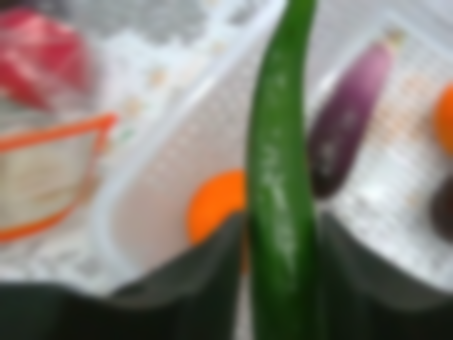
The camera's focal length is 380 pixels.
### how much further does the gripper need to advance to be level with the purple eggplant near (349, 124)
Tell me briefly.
Roughly 13.2cm ahead of the tips.

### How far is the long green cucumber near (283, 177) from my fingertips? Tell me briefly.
The gap is 1.9cm.

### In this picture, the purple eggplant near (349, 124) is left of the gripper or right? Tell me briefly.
Going by the photo, right.

